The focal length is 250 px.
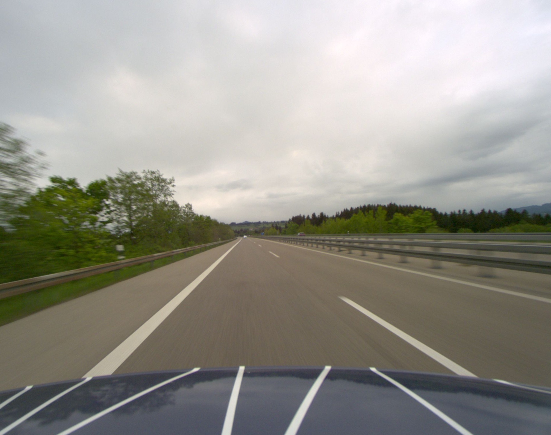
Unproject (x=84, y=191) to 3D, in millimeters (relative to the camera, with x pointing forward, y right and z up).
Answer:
(23593, -19229, 2641)

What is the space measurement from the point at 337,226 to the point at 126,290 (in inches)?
2984

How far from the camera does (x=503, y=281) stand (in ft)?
27.2

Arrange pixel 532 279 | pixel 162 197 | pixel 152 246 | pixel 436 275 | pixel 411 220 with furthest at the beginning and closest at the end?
pixel 411 220, pixel 162 197, pixel 152 246, pixel 436 275, pixel 532 279

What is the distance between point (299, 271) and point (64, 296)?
8.64 m

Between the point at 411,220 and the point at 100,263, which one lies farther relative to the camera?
the point at 411,220

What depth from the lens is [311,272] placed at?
10689mm

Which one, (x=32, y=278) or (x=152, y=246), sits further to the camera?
(x=152, y=246)

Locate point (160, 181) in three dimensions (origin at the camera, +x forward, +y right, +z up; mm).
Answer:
(33596, -15914, 4838)

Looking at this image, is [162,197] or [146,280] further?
[162,197]

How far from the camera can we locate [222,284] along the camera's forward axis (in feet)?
28.2

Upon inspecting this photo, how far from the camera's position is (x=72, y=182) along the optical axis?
20936 millimetres

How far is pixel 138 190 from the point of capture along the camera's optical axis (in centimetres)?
2442

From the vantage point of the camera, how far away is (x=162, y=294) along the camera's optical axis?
7094mm

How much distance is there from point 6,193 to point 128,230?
48.6ft

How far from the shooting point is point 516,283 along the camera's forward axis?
7.95 meters

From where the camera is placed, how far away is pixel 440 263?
984 cm

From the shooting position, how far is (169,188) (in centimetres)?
3437

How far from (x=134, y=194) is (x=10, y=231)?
60.2 feet

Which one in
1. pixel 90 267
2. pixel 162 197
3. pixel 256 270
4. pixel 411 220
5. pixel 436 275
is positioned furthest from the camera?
pixel 411 220

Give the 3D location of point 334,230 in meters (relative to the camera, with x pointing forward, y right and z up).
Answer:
(76.03, 16.25, -3.83)

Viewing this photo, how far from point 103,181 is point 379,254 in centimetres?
2506

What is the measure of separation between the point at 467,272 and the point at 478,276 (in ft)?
2.77
